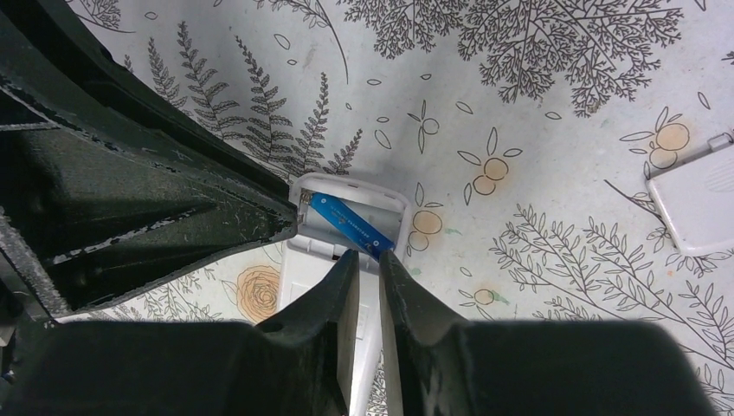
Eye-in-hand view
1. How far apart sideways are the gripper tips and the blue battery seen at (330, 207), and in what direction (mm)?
16 mm left, approximately.
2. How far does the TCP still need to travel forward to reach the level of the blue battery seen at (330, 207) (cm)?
That'd be 2.2 cm.
